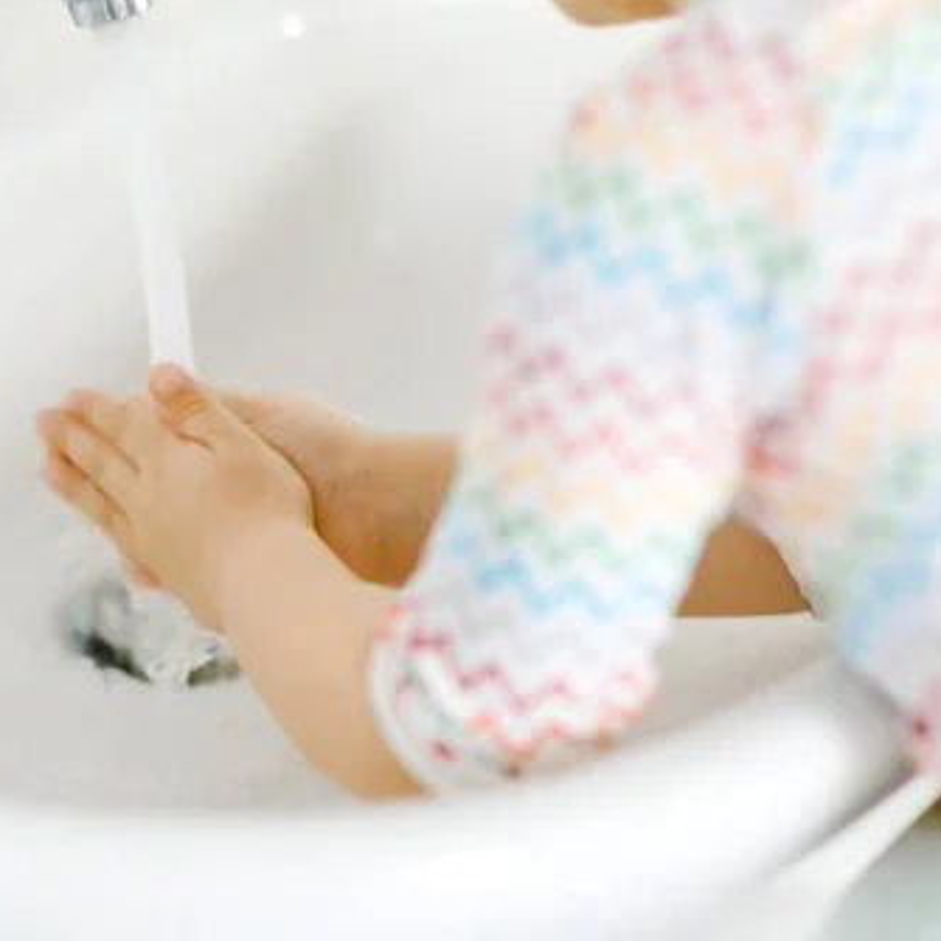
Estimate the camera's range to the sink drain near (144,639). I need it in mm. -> 1061
